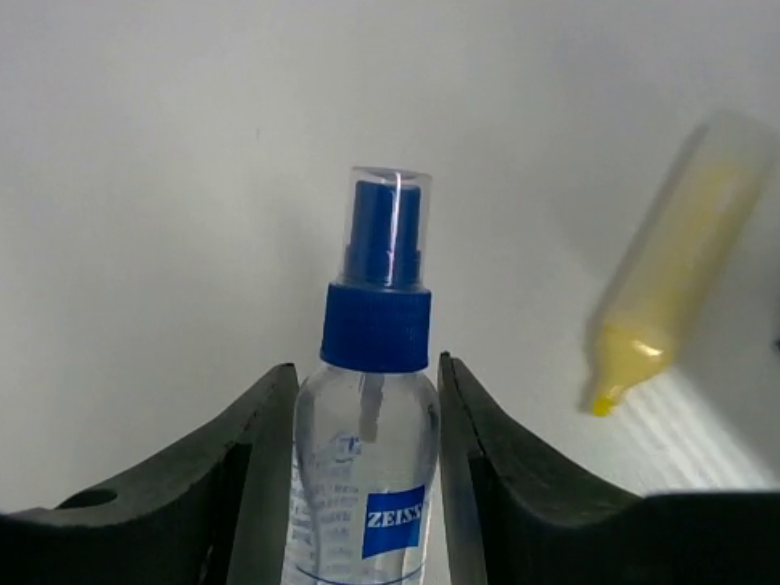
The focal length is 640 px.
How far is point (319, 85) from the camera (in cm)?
23.0
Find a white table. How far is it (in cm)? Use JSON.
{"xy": [66, 145], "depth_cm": 23.4}
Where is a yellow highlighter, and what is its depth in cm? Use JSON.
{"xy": [673, 265], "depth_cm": 20.1}
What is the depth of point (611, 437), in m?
0.199
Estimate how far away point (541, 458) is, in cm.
8.9
